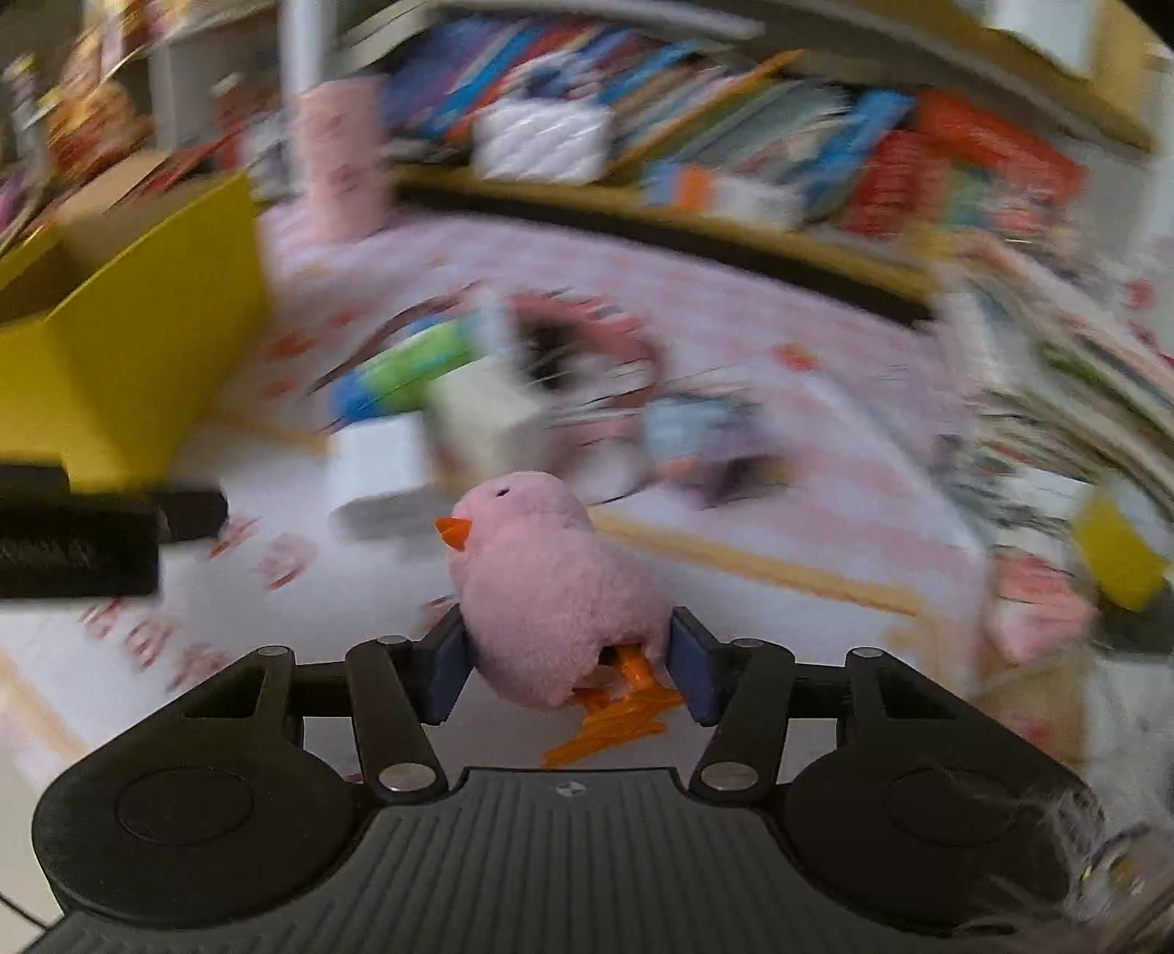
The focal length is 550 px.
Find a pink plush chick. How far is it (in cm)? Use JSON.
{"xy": [564, 617], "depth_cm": 11.7}
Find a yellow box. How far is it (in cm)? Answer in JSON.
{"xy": [128, 310], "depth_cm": 19.9}
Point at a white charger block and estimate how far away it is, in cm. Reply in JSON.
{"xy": [491, 419], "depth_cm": 23.8}
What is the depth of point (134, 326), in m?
0.21
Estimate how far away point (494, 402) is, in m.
0.25
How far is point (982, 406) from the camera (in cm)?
30.7
